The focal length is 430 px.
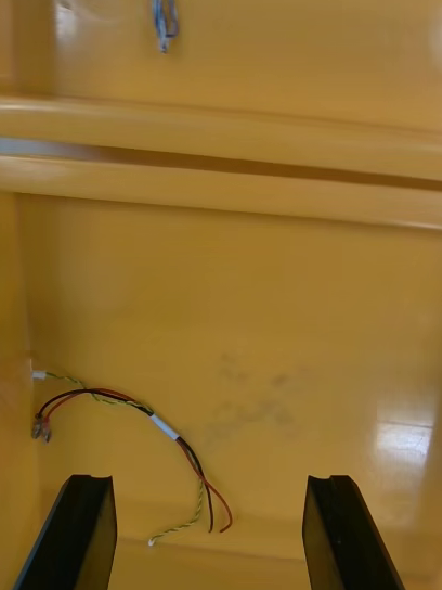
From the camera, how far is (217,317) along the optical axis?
0.259 m

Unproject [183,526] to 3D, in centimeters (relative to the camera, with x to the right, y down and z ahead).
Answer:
(-2.8, 17.2, 32.2)

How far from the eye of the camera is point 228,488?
30.7 centimetres

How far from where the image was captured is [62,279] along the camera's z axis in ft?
0.831

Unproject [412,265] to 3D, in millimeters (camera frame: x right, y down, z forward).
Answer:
(108, -17, 244)

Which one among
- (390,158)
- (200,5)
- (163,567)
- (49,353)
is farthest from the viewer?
(163,567)

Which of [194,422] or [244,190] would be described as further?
[194,422]

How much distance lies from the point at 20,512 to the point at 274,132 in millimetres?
293

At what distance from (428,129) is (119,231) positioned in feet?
0.564

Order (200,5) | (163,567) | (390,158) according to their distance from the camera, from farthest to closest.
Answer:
1. (163,567)
2. (200,5)
3. (390,158)

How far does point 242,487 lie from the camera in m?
0.306

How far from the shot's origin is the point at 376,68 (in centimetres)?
20.5

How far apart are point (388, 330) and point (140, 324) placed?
150mm

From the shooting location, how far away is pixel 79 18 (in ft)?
0.661

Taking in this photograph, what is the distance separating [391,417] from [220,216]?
0.562 feet

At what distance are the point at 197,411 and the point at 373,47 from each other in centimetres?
23.0

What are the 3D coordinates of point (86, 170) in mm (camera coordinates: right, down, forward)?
(-54, -49, 167)

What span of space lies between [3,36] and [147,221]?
0.115 metres

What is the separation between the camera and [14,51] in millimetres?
208

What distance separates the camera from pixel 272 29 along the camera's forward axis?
200 millimetres

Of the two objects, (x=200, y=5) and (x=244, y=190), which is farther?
(x=200, y=5)

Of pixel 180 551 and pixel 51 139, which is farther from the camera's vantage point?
pixel 180 551

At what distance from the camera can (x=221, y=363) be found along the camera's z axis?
271 millimetres
